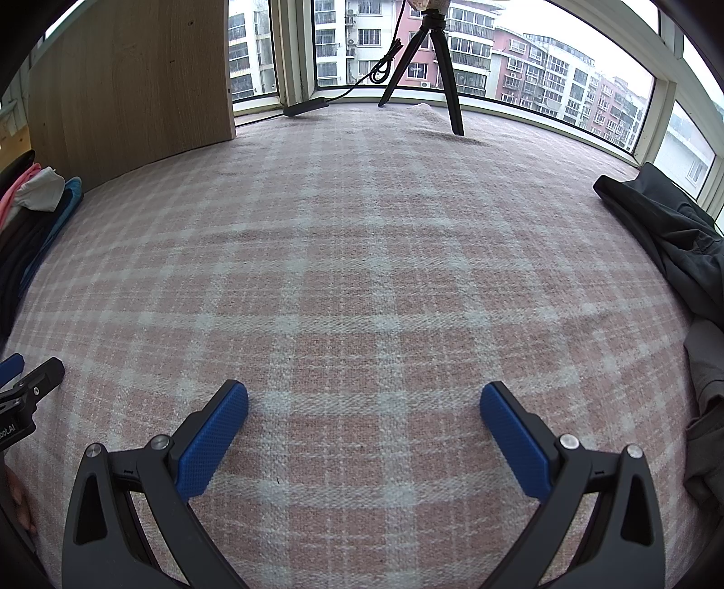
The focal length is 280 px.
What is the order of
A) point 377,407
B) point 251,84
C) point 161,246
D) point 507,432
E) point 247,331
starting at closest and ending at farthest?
point 507,432 < point 377,407 < point 247,331 < point 161,246 < point 251,84

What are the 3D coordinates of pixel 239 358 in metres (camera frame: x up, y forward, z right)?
(-0.027, 0.125, -0.061)

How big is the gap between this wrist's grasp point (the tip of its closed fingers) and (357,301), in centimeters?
4.0

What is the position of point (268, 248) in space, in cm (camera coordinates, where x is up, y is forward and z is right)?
(3.4, 17.0, -6.1)

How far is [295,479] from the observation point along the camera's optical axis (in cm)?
9.3

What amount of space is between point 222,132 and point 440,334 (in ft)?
1.286

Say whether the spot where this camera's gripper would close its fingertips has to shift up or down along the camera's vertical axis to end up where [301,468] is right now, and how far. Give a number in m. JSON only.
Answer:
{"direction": "down", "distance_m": 0.031}

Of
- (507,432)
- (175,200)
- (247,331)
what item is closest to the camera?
(507,432)

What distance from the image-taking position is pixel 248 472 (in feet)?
0.307

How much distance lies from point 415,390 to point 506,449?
0.159 ft

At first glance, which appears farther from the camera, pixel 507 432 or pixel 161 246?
pixel 161 246

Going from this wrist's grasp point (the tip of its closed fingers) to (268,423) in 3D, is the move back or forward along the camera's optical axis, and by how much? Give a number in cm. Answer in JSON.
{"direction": "back", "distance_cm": 2.2}

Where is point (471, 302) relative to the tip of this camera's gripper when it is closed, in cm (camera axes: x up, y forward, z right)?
(3.6, 1.5, 5.8)

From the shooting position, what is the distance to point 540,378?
11.7 centimetres

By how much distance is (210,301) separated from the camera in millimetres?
145

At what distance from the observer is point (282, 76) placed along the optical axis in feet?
1.112

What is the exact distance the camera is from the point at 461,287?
15.1 cm

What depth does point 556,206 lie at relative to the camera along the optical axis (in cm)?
21.4

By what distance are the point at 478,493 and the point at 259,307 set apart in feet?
0.460

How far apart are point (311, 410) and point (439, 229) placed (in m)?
0.139

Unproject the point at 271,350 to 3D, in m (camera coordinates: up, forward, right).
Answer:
(-0.023, 0.128, -0.044)

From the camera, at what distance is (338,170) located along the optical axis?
233 millimetres

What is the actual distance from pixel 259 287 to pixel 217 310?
0.028 m

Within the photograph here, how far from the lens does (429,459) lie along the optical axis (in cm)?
9.8

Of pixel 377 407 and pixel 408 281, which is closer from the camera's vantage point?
pixel 377 407

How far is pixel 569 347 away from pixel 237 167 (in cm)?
33.0

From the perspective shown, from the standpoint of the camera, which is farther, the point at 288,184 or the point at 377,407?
the point at 288,184
